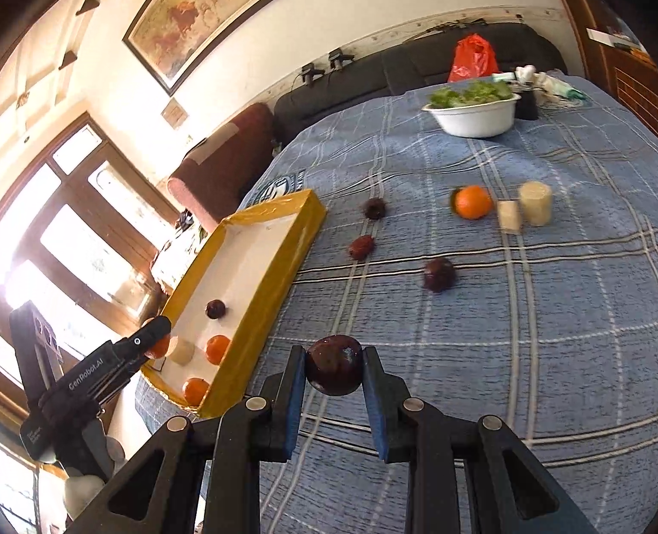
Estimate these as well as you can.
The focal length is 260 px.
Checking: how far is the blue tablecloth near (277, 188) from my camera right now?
Maybe 53.2cm.
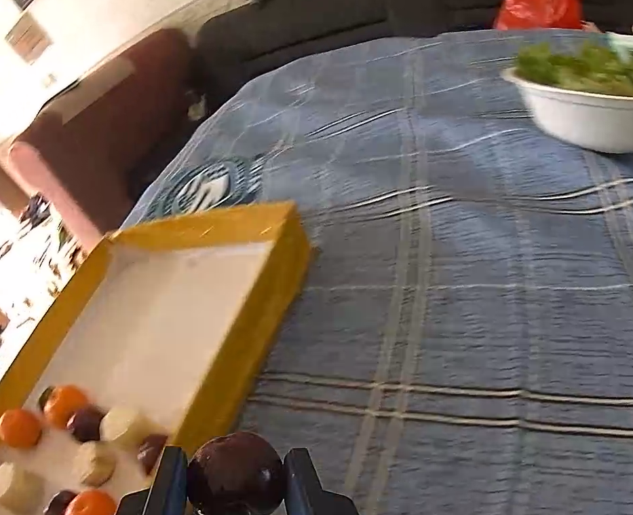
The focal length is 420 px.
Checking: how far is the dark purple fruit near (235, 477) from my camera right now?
Maybe 10.0cm.
